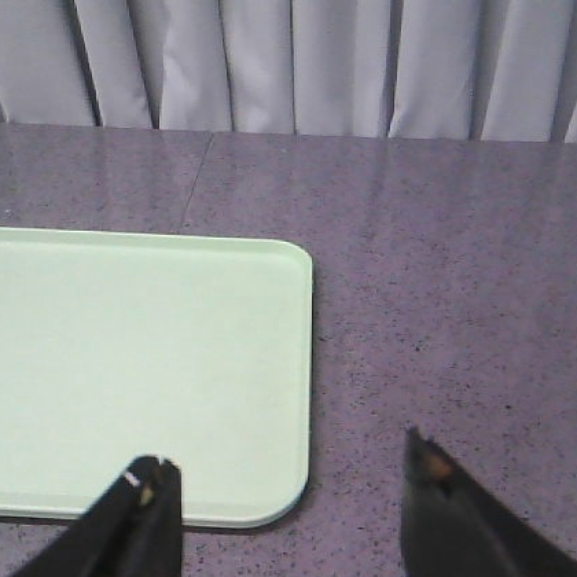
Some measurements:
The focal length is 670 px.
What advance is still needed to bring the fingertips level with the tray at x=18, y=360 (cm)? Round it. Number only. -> 29
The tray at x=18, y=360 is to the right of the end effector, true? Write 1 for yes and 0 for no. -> 0
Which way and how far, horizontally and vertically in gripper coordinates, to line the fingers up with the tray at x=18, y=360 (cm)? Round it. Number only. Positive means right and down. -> -17, 11
